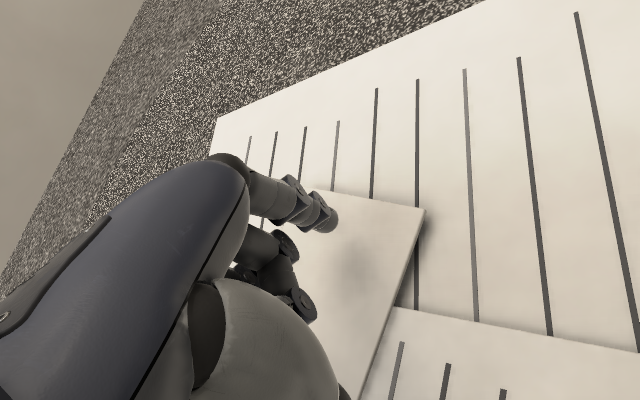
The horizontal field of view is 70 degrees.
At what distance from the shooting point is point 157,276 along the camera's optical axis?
0.296 ft

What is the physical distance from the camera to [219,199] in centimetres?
11.9

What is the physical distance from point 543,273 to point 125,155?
1.422 feet

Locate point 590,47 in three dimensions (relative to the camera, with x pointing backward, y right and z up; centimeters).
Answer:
(-21.2, 12.5, 7.0)

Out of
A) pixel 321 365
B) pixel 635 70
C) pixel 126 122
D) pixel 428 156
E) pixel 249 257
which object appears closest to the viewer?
pixel 321 365

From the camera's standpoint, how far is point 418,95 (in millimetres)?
264

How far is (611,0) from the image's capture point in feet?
0.705

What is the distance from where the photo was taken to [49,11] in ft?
3.002

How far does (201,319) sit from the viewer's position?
0.306 ft

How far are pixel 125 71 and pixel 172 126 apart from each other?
0.205 metres

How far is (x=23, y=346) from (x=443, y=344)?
162 mm

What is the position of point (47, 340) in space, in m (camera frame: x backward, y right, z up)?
(-0.074, -0.044, -0.023)

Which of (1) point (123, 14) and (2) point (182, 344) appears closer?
(2) point (182, 344)

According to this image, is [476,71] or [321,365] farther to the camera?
[476,71]

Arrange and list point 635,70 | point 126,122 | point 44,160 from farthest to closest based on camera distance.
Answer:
point 44,160, point 126,122, point 635,70

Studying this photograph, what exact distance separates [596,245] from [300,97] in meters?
0.218

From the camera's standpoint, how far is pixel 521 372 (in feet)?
0.567

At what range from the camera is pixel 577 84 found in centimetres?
20.9

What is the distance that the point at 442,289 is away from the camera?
0.686ft

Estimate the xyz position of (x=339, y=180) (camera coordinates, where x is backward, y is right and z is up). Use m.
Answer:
(-0.277, 0.012, 0.012)

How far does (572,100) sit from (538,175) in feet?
0.126

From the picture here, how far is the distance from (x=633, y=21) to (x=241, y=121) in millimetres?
263

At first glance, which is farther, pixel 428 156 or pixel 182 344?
pixel 428 156
